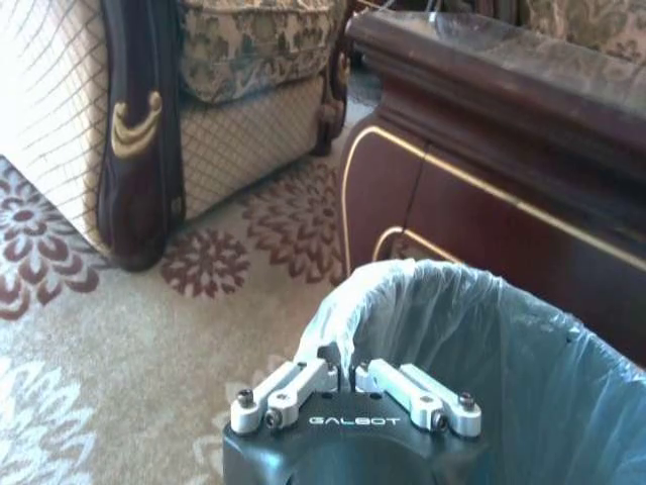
What distance is point (x=170, y=290) from the camera at in mm? Roughly is fine. Just the number.
788
If you stretched a string from point (x=273, y=171) straight to point (x=610, y=31), how long would it be in mm? Roughly is fine. Just the number.
1749
Please compare point (x=300, y=85) and point (x=424, y=356) and say which is nearer to the camera.
point (x=424, y=356)
Distance of point (x=123, y=257) from the lens in mm? Roughly is fine. Just the number.
762
